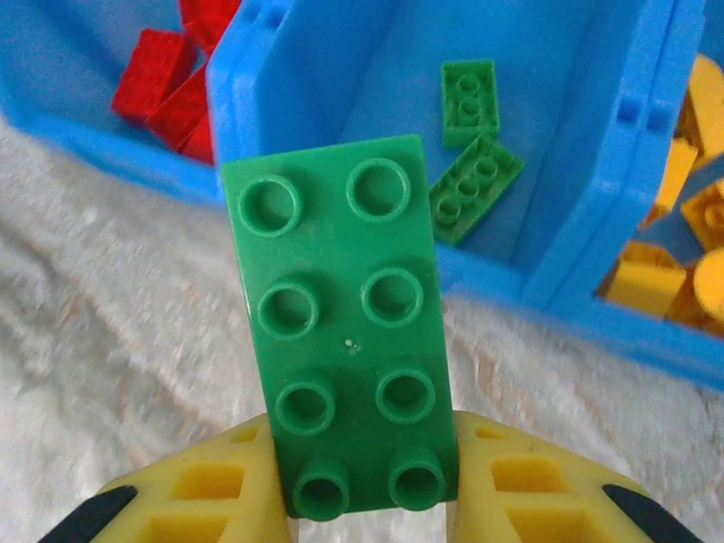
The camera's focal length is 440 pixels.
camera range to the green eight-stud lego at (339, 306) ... 3.0 in
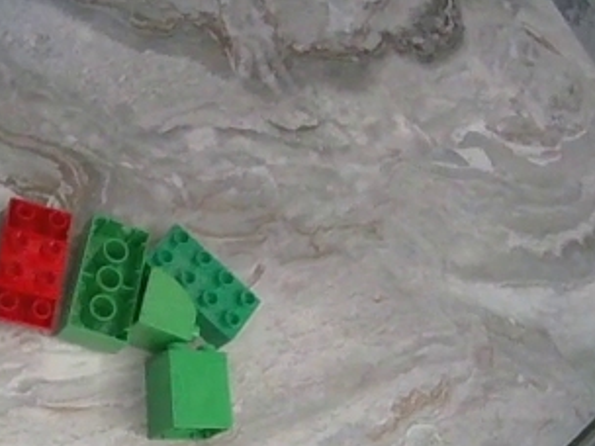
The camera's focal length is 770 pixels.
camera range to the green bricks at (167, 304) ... 14.7 in
